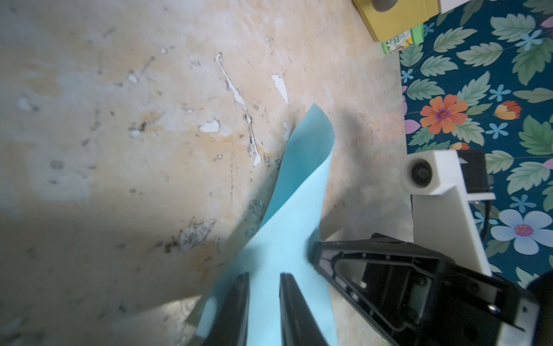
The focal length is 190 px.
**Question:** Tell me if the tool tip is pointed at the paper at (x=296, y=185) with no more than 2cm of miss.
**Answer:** no

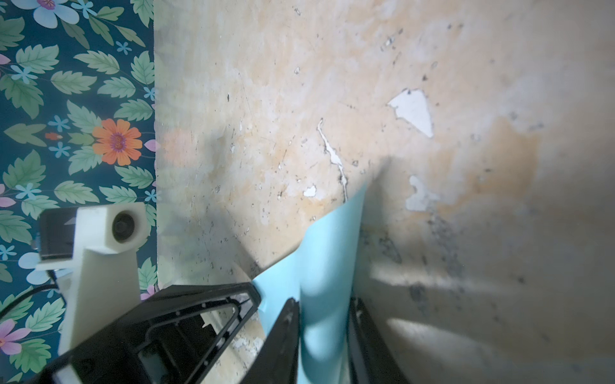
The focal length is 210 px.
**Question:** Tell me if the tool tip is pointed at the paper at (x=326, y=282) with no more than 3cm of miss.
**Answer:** yes

